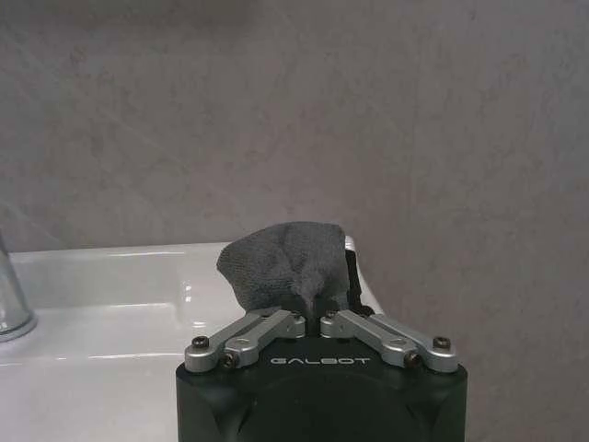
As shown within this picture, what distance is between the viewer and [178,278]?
17.40 inches

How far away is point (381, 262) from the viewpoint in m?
0.500

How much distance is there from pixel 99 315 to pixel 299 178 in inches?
11.54

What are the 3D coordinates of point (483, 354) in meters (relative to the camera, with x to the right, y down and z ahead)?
(0.308, 0.207, 0.567)

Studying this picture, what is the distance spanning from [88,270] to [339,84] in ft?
1.230

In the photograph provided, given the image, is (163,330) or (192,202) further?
(192,202)

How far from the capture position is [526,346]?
571mm

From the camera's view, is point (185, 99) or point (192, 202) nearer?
point (185, 99)

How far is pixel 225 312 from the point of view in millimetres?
416

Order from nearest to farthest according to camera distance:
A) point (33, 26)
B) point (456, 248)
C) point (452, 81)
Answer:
point (33, 26), point (452, 81), point (456, 248)

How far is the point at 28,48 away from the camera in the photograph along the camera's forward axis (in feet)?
1.238

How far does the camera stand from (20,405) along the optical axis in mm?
357

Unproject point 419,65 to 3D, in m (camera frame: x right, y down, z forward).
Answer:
(0.153, -0.187, 0.424)

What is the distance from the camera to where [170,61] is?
39.5cm

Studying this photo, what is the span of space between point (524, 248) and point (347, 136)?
0.311 metres

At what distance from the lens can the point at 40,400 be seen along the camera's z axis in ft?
1.175

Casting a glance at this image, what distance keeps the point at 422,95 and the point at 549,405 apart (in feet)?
1.896
